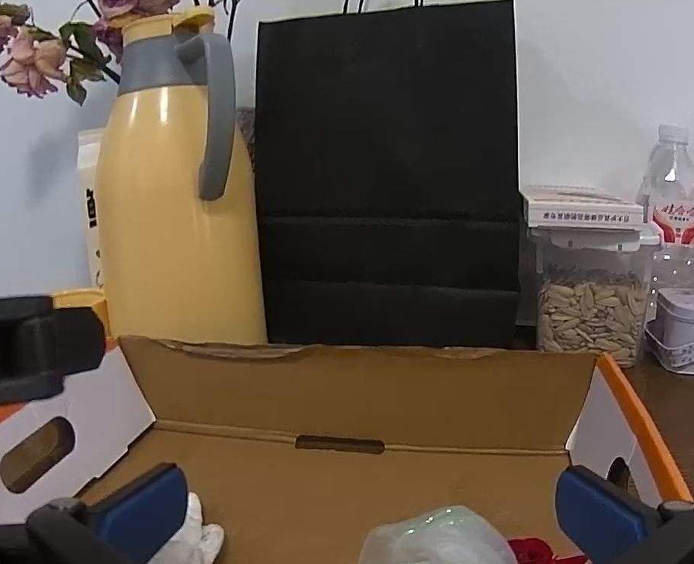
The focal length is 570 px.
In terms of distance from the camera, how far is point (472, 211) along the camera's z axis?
0.487 m

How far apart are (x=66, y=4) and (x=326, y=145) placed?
0.507 m

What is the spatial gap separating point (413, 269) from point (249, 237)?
15.3cm

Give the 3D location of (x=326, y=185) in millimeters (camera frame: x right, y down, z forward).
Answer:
(-19, -91, 530)

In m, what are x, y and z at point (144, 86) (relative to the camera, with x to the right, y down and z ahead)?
(-0.162, -0.159, 0.417)

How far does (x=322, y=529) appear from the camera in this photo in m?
0.276

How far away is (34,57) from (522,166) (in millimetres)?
506

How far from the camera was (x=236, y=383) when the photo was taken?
365 millimetres

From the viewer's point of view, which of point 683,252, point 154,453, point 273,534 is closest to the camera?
point 273,534

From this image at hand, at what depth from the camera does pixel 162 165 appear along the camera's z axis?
410 mm

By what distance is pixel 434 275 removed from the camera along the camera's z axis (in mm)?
510

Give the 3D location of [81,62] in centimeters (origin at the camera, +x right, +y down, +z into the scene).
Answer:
(-27.6, -23.2, 51.4)

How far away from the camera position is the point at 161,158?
41.0 cm

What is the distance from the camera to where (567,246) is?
0.446 meters

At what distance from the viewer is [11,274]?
32.35 inches

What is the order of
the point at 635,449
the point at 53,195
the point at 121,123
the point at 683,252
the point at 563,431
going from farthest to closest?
the point at 53,195 → the point at 683,252 → the point at 121,123 → the point at 563,431 → the point at 635,449

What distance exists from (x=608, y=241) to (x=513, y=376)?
0.601 feet

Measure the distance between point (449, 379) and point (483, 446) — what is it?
1.97 inches

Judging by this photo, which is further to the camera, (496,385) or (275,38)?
(275,38)

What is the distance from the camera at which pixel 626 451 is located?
9.07 inches

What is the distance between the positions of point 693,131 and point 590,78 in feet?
0.412

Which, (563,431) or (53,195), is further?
(53,195)

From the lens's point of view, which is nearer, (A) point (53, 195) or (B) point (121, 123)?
(B) point (121, 123)
